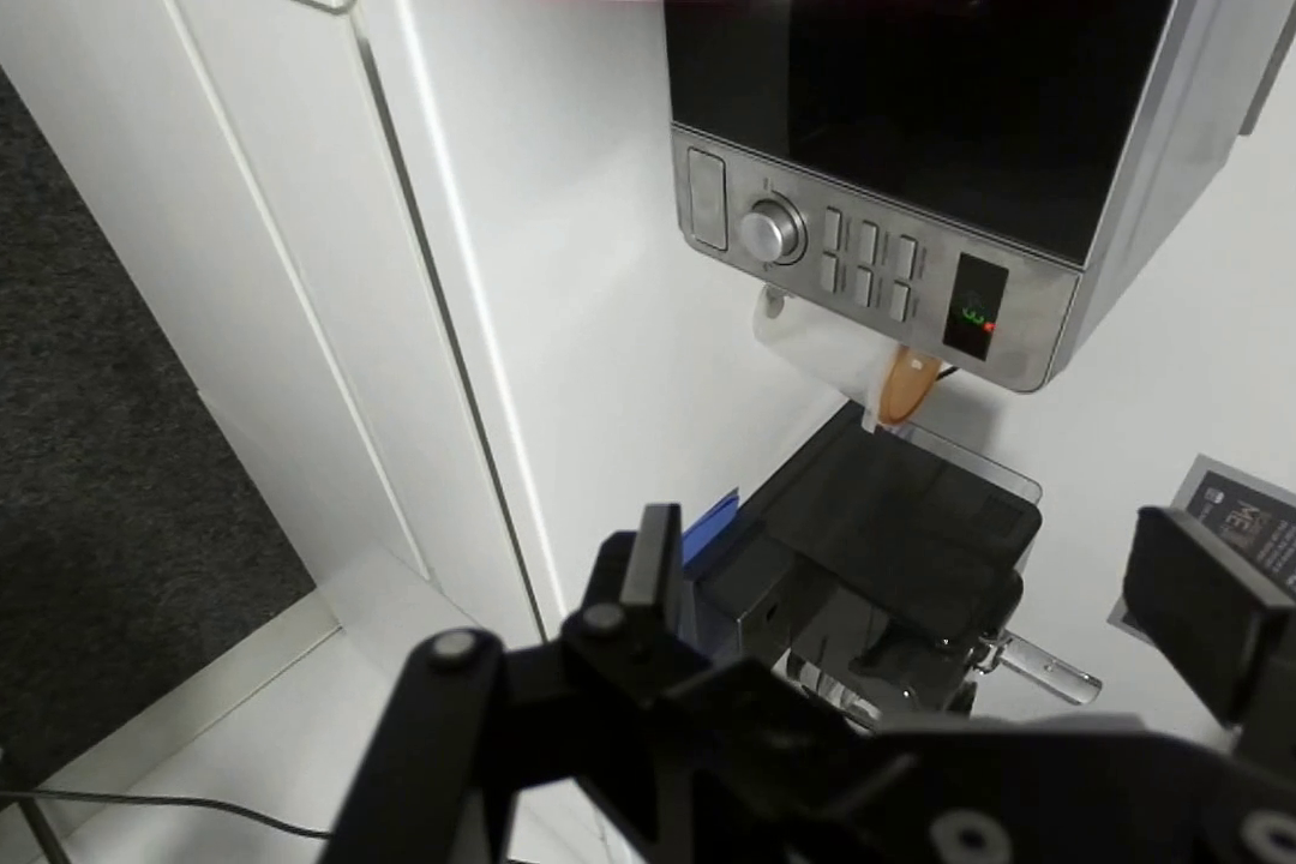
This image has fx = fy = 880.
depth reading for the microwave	14.9 inches.
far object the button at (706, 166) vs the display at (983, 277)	The button.
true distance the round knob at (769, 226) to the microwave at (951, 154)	4.4 inches.
